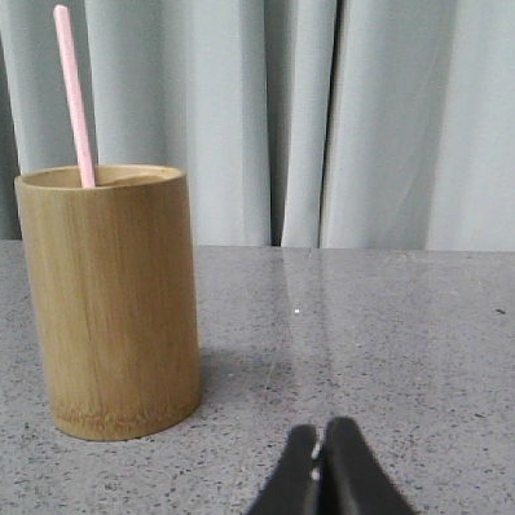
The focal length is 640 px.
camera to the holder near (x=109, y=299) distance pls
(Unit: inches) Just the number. 12
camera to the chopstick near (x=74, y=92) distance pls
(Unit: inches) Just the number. 13
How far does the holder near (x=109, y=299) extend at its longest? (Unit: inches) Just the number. 6
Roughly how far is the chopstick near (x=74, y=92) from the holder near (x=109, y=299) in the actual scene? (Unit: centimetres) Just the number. 12
